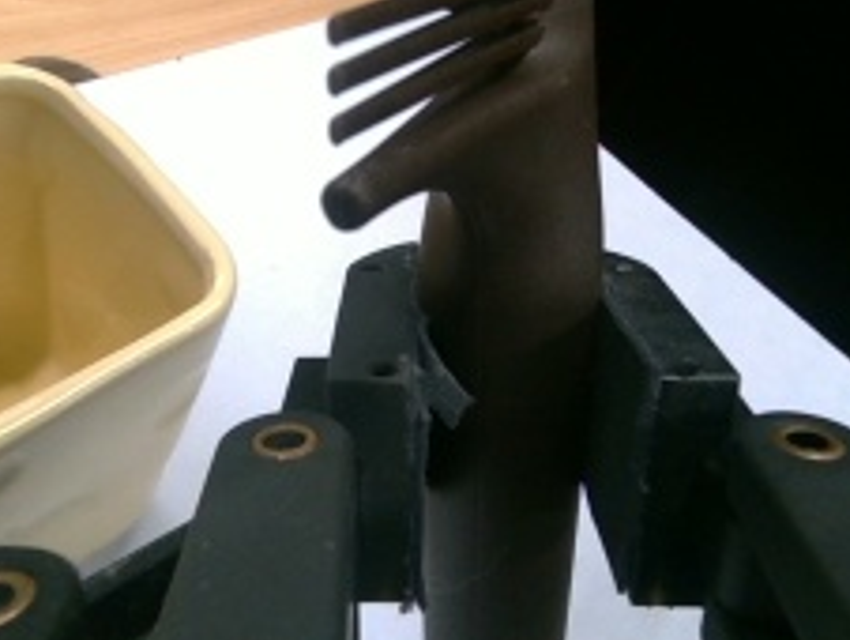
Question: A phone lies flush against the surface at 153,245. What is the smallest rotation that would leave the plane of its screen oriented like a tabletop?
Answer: 88°.

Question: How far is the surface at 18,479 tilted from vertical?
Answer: 0°.

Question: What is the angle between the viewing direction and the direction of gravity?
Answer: 46°.

